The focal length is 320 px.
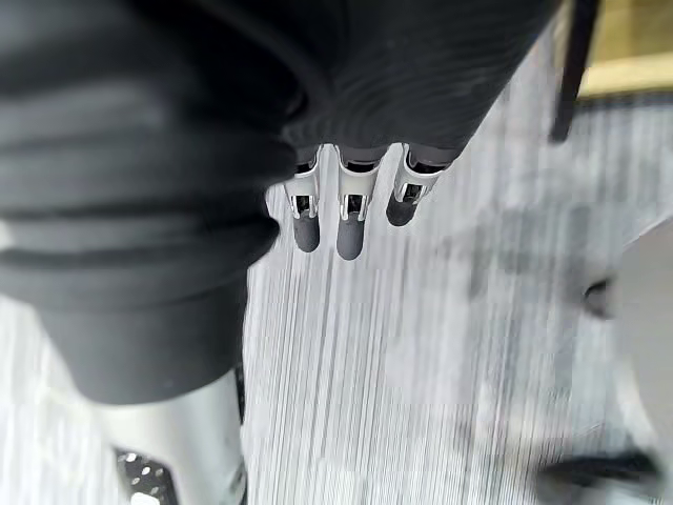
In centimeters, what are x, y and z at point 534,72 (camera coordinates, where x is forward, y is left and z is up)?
(48.7, -32.5, 30.6)

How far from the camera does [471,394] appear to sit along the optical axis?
20.75 inches

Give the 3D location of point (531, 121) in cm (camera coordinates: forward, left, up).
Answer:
(49.0, -32.0, 22.9)

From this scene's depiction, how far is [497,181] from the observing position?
1.685 feet

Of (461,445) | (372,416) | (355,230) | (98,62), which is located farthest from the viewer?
(372,416)

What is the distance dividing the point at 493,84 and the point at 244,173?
0.057 meters

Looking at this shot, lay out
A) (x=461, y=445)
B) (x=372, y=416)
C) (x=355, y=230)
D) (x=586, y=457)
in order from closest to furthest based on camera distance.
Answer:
(x=355, y=230) → (x=586, y=457) → (x=461, y=445) → (x=372, y=416)

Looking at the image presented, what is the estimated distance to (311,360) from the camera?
688mm

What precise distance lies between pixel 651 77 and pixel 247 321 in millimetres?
818

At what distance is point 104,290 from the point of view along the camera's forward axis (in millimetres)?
44

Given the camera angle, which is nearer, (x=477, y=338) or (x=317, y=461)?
(x=477, y=338)

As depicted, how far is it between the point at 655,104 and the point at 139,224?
2.116 feet

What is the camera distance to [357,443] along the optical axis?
632mm

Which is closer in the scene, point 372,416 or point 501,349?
point 501,349

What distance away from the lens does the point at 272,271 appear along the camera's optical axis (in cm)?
74.8

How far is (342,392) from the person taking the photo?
650mm

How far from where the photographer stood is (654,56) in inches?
13.30

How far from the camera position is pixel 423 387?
1.862ft

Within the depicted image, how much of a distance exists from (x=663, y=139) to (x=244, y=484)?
627mm

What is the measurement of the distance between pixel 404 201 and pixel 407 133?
0.231ft

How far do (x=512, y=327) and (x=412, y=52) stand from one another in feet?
1.766

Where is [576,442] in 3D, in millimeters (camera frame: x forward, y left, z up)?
(452, -362, -253)

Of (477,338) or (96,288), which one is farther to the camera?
(477,338)
